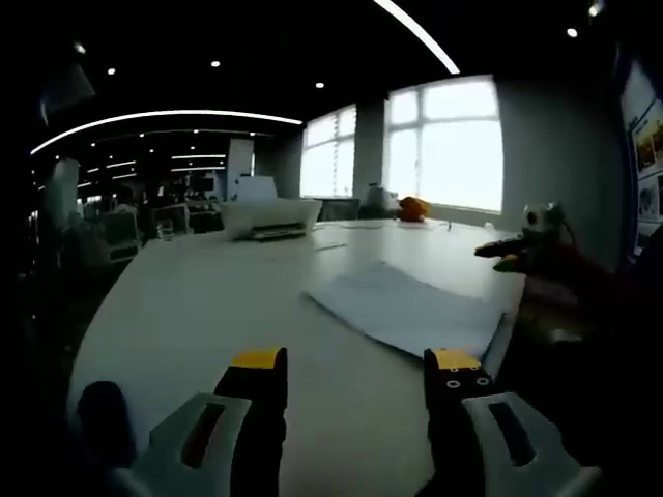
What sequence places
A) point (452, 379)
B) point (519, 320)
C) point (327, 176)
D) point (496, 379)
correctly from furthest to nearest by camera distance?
point (327, 176) → point (519, 320) → point (496, 379) → point (452, 379)

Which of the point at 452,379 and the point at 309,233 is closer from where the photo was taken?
the point at 452,379

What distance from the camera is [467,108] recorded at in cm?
195.7

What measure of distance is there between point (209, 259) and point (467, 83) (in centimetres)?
311.6

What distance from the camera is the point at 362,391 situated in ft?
0.54

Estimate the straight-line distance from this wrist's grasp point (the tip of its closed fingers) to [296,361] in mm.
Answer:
113

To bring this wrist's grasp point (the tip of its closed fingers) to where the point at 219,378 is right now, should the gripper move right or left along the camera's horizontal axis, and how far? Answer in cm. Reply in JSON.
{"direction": "left", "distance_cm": 12.4}

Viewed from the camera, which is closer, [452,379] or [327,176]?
[452,379]

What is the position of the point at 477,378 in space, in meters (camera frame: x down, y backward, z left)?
(0.055, -0.070, -0.054)

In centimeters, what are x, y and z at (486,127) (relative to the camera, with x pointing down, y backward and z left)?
(-138.6, -185.8, -155.7)

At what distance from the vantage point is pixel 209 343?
0.20 m

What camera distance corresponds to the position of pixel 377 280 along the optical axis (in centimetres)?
44.3

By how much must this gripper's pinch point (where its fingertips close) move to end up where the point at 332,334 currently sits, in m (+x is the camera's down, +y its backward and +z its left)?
(0.056, -0.130, 0.020)

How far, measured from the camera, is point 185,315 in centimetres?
24.4

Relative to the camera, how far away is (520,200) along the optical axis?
171.9 centimetres

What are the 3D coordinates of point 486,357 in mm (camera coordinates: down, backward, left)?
(127, -196, -159)

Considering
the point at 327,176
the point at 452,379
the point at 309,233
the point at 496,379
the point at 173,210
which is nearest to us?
the point at 452,379

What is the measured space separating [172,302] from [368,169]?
3.26m

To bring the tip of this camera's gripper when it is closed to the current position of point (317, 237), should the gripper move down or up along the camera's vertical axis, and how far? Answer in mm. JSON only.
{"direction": "up", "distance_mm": 96}

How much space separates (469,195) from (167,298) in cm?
265.4

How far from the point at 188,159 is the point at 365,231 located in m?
6.15

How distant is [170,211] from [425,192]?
2.93 m

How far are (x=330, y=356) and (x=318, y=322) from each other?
72 millimetres

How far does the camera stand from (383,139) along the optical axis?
9.552ft

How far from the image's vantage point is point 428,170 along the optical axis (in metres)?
2.54

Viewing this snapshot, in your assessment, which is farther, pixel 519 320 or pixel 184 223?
pixel 184 223

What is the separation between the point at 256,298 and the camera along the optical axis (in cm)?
33.0
